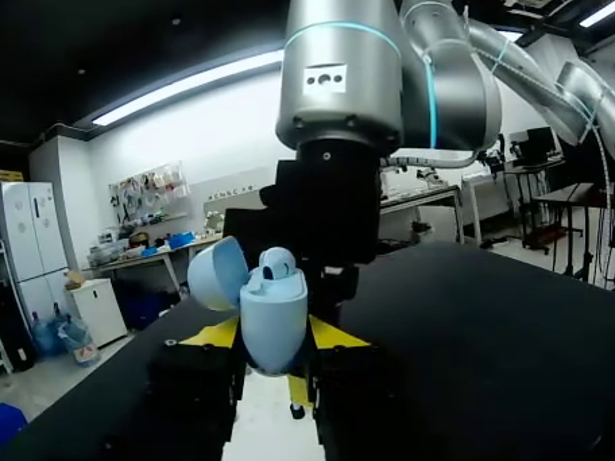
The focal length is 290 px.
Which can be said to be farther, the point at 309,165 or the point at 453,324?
the point at 453,324

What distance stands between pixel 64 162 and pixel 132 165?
3.268ft

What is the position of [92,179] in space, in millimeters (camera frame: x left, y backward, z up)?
(2975, -3091, 665)

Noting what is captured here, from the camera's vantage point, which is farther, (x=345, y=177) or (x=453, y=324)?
(x=453, y=324)

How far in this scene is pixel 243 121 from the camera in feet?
9.881

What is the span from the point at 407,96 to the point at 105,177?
405.4 cm

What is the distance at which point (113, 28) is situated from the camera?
1.942 meters

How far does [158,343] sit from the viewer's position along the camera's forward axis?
1.342ft

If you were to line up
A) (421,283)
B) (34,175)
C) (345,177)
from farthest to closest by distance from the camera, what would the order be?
(34,175)
(421,283)
(345,177)

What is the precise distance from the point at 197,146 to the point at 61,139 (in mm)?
1964

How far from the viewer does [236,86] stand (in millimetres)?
2985

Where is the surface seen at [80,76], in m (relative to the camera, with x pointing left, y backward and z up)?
(2.869, -2.359, 1.953)

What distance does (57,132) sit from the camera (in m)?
2.449

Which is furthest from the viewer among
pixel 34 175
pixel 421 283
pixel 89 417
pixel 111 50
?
pixel 34 175

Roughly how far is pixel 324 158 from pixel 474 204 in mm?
2926

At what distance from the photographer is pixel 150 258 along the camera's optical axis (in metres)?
2.545

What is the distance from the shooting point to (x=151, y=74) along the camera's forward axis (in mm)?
2605

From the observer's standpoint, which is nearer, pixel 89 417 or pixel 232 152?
pixel 89 417

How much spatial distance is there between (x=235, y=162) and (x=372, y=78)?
121.13 inches

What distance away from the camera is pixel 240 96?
2993 mm

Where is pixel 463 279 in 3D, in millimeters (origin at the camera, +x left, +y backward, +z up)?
(-249, -401, -81)

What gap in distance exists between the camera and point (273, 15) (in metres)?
2.645

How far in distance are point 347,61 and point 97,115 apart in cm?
375.8
